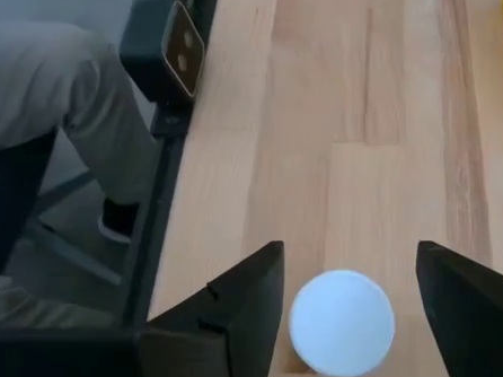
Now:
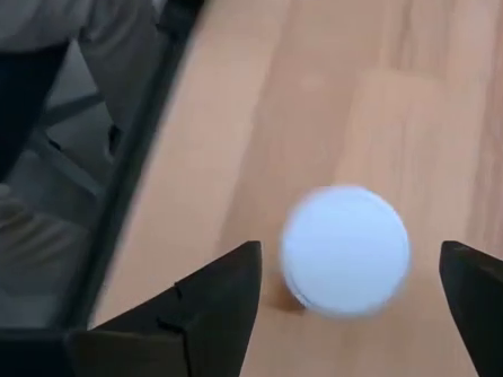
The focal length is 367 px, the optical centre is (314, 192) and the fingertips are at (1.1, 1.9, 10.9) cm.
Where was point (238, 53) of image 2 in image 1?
[228, 146]
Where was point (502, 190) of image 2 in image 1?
[470, 234]
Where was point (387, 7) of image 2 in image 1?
[348, 91]
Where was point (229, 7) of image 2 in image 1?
[216, 107]
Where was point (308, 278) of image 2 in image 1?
[311, 350]
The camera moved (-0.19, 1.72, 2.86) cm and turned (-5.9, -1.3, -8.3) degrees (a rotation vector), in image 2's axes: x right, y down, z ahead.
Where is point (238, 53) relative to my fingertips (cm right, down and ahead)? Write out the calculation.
In image 1: (228, 146)
Lens distortion: small
With the camera's turn undone = (228, 146) rotated by (5.9, 1.3, 8.3) degrees = (245, 96)
Disparity in y = 96 - 53 = 43 px
Pixels from centre = 96 - 192 = -96 px
Depth = (focal length × move down - pixels from centre × move ahead) / disparity = (367 × 1.72 - (-96) × 2.86) / 43 = (631.24 - (-274.56)) / 43 = 905.8 / 43 = 21.1 cm
Right of the camera = (x - centre x) × depth / focal length = (238 - 314) × 21.1 / 367 = -4.4 cm
Down from the camera = (y - centre y) × depth / focal length = (53 - 192) × 21.1 / 367 = -8.0 cm
Offset = (right, down, depth) - fingertips = (-4.4, -8.0, 21.1) - (1.1, 1.9, 10.9) = (-5.5, -9.9, 10.2) cm
Between the fingers? no
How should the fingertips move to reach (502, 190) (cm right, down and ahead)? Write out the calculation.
In image 1: (470, 234)
Lens distortion: small
With the camera's turn undone = (470, 234) rotated by (5.9, 1.3, 8.3) degrees = (473, 219)
Disparity in x = 473 - 502 = -29 px
Pixels from centre = 473 - 314 = 159 px
Depth = (focal length × move right - pixels from centre × move ahead) / disparity = (367 × (-0.19) - 159 × 2.86) / (-29) = (-69.73 - 454.74) / (-29) = -524.47 / (-29) = 18.1 cm
Right of the camera = (x - centre x) × depth / focal length = (502 - 314) × 18.1 / 367 = 9.3 cm
Down from the camera = (y - centre y) × depth / focal length = (190 - 192) × 18.1 / 367 = -0.1 cm
Offset = (right, down, depth) - fingertips = (9.3, -0.1, 18.1) - (1.1, 1.9, 10.9) = (8.2, -2.0, 7.2) cm
Between the fingers? no
